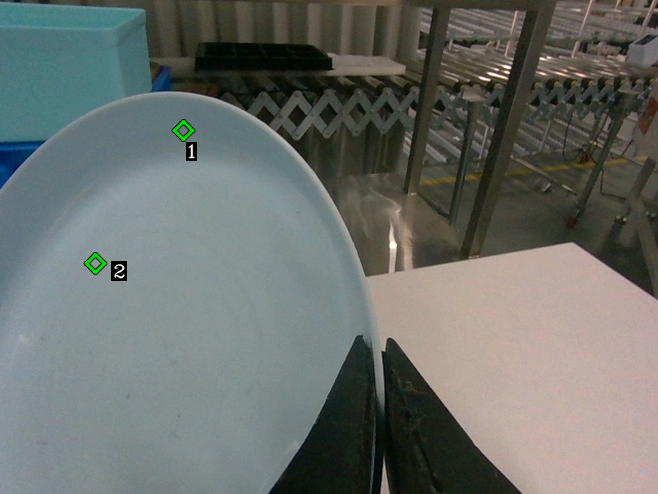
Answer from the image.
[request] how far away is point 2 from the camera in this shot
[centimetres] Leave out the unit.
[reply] 14.9
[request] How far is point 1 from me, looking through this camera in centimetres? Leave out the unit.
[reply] 13.2
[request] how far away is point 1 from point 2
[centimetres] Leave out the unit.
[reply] 6.0
